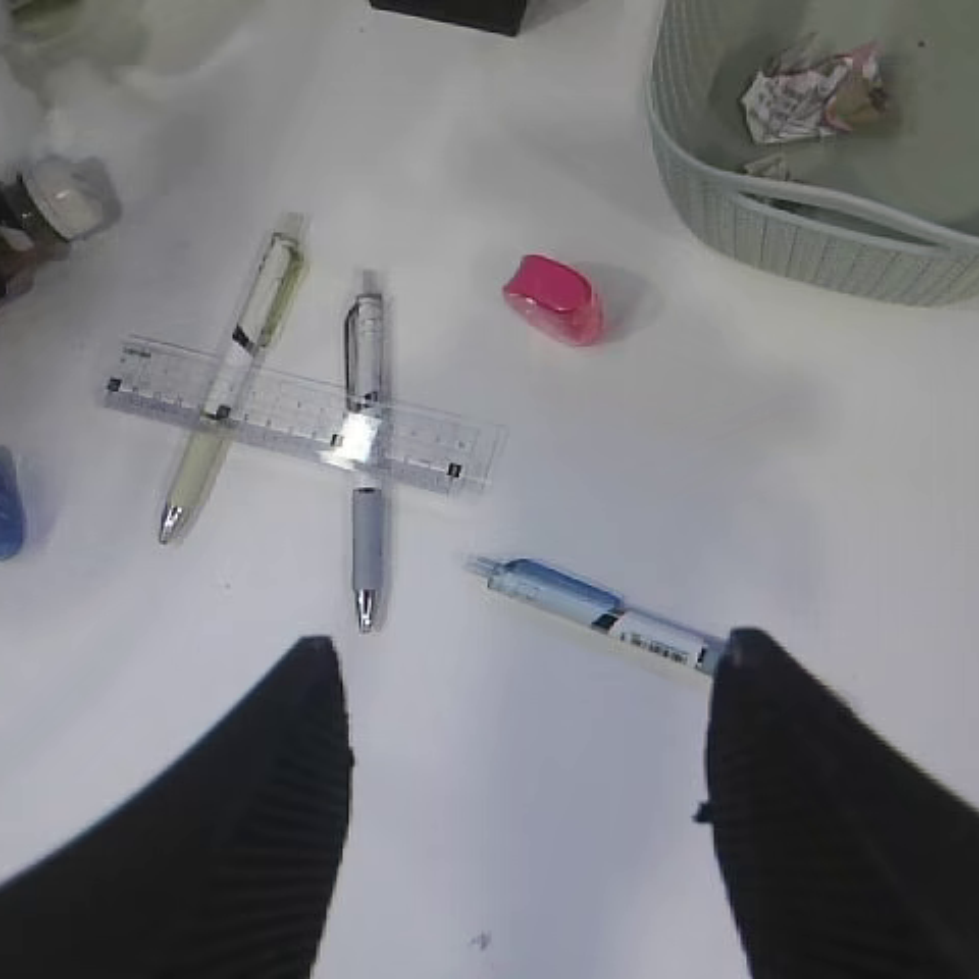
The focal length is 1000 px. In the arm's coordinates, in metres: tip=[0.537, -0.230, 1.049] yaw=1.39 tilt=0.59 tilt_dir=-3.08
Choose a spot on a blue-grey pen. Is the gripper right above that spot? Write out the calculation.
Blue-grey pen: pixel (523, 580)
Going straight down, the gripper lands at: (614, 619)
Error right in the picture ≈ -0.034 m
Error up in the picture ≈ 0.015 m
Picture right, in the arm's axes = (cos(yaw), sin(yaw)) = (cos(1.39), sin(1.39)) = (0.180, 0.984)
Picture up, in the arm's axes = (-sin(yaw), cos(yaw)) = (-0.984, 0.180)
Move = error right × picture right + error up × picture up = -0.034 × (0.180, 0.984) + 0.015 × (-0.984, 0.180) = (-0.021, -0.031) m
Target = tip + move = (0.537, -0.230) + (-0.021, -0.031) = (0.516, -0.261) m
Length of the move = √((-0.021)² + (-0.031)²) = 0.037 m
Lined up (within 0.02 m)? 0.037 ≥ 0.02, so no
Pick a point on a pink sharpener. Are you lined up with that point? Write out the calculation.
Pink sharpener: pixel (551, 294)
Going straight down, the gripper lands at: (614, 619)
Error right in the picture ≈ -0.021 m
Error up in the picture ≈ 0.121 m
Picture right, in the arm's axes = (cos(yaw), sin(yaw)) = (cos(1.39), sin(1.39)) = (0.180, 0.984)
Picture up, in the arm's axes = (-sin(yaw), cos(yaw)) = (-0.984, 0.180)
Move = error right × picture right + error up × picture up = -0.021 × (0.180, 0.984) + 0.121 × (-0.984, 0.180) = (-0.123, 0.001) m
Target = tip + move = (0.537, -0.230) + (-0.123, 0.001) = (0.414, -0.229) m
Length of the move = √((-0.123)² + 0.001²) = 0.123 m
Lined up (within 0.02 m)? 0.123 ≥ 0.02, so no
